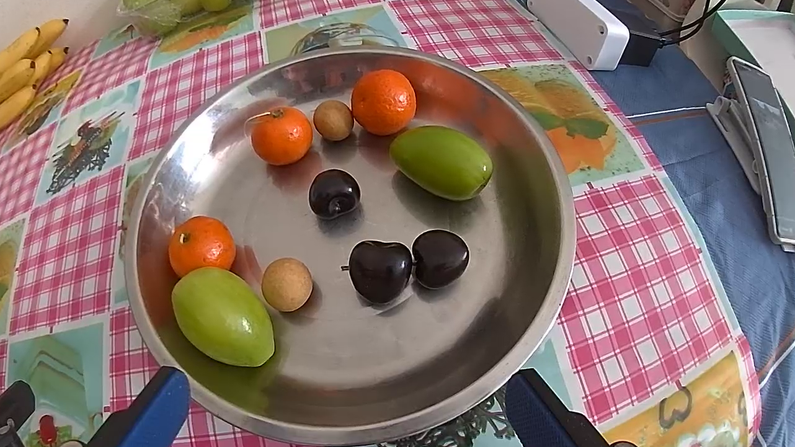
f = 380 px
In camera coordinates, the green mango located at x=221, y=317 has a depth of 15.8 centimetres.
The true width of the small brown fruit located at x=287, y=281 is 2.4 centimetres.
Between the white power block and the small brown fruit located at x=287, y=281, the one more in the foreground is the small brown fruit.
